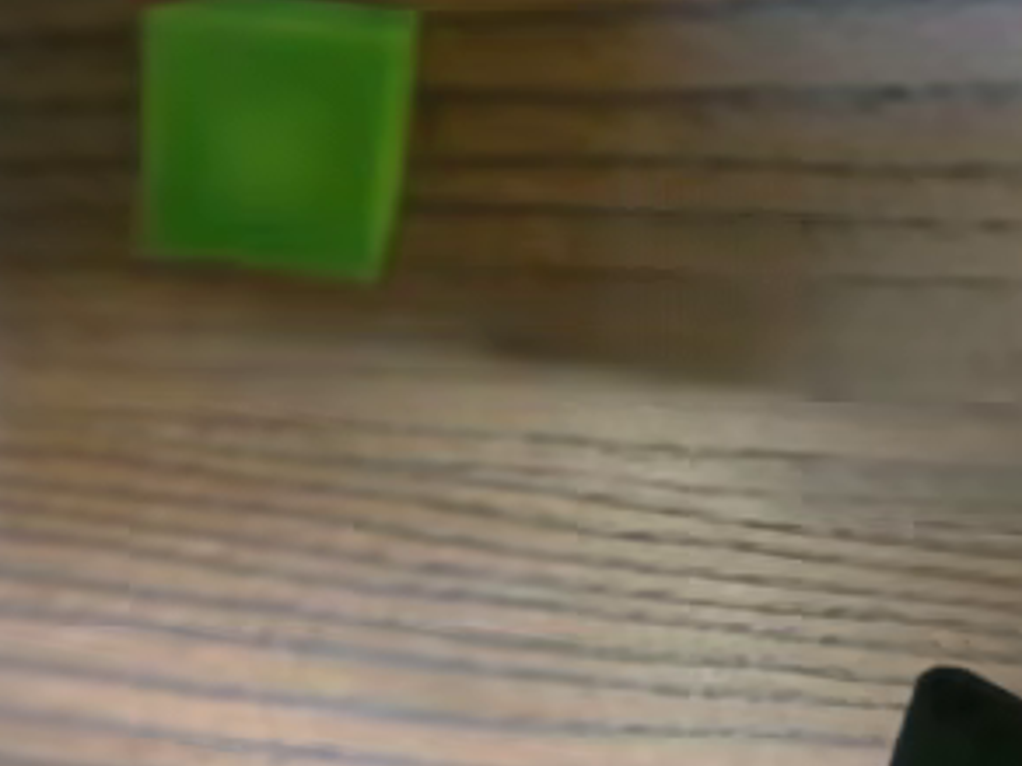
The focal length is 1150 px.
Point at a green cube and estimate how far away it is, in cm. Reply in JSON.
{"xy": [278, 75], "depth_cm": 11.8}
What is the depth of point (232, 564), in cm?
17.1
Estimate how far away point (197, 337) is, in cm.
15.8
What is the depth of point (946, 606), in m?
0.160
